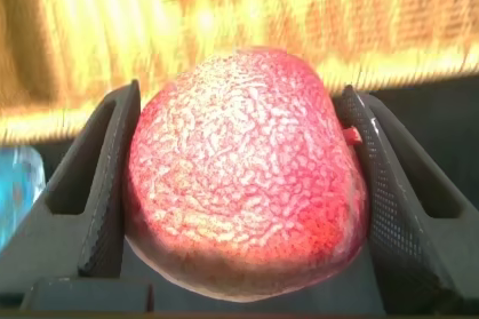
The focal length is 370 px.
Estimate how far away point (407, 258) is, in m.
0.082
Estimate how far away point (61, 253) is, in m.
0.075
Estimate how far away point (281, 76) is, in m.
0.104
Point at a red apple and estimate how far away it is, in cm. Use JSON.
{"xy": [245, 186], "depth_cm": 8.6}
